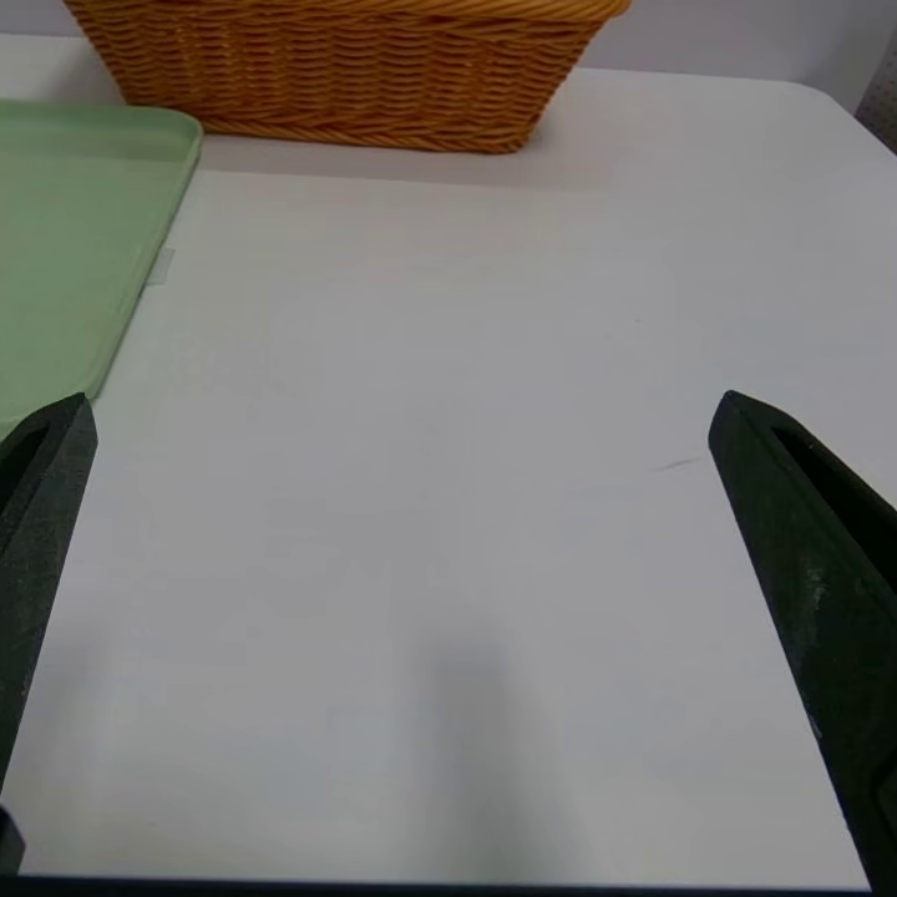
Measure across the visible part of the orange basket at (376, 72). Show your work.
Physical span ~ 23.5 cm
Edge pixels: (113, 76), (564, 76)
Apparent span = 564 - 113 = 451 px
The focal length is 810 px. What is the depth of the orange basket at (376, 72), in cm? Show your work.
Depth = focal length * physical span / apparent span = 810 * 23.5 / 451 = 42.2 cm
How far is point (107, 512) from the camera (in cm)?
24.6
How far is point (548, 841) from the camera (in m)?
0.179
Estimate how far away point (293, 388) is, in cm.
29.2
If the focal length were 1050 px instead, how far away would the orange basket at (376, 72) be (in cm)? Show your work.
Depth = focal length * physical span / apparent span = 1050 * 23.5 / 451 = 54.7 cm
